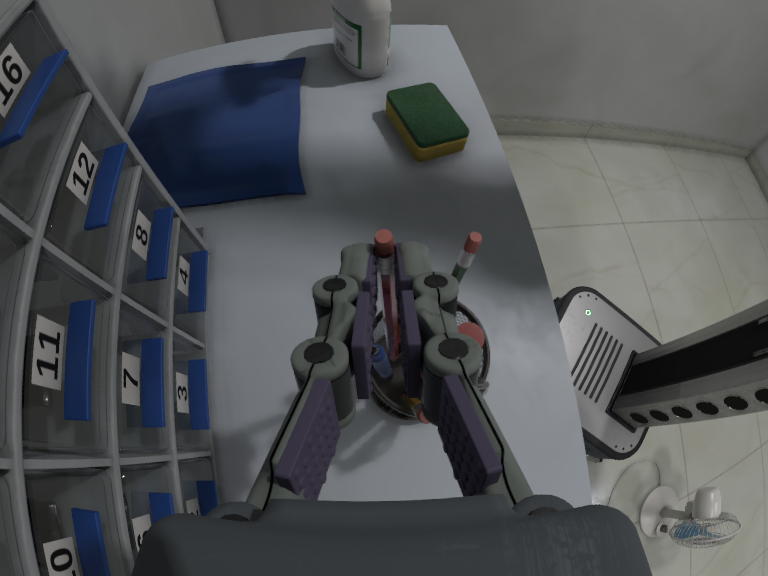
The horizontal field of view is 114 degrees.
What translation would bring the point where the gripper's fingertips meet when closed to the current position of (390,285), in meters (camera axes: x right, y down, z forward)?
(0.002, -0.002, 0.027)

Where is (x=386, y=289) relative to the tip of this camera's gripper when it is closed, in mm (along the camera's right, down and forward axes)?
(0, 0, 31)

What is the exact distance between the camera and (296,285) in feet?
1.164

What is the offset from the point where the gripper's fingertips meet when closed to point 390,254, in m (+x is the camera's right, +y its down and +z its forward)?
(0.002, -0.014, 0.004)

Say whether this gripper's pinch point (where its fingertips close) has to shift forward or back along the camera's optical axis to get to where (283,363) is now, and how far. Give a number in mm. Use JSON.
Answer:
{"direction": "forward", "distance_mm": 189}

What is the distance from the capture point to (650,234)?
1.448 meters

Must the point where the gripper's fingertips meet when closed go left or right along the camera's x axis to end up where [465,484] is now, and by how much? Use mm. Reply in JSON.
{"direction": "right", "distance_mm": 18}

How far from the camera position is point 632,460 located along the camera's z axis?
1105 millimetres

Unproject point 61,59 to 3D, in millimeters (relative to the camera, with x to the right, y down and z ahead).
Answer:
(-145, -103, 108)

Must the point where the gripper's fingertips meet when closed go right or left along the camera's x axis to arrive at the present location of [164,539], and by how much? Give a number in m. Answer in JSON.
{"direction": "left", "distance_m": 0.032}

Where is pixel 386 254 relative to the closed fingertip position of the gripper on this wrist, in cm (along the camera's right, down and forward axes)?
(0.0, -1.4, 0.3)

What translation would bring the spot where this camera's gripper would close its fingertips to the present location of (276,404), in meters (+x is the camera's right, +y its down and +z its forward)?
(-0.094, 0.100, 0.175)

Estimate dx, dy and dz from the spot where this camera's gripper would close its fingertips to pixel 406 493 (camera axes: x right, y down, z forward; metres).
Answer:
(0.018, 0.173, 0.153)

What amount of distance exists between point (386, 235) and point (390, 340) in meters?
0.113

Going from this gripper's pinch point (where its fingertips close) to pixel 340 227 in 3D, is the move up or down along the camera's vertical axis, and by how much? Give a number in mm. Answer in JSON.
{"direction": "up", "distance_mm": 61}

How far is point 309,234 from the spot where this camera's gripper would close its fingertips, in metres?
0.252

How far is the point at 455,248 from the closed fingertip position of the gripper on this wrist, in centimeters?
24.9

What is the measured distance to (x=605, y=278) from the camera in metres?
1.355
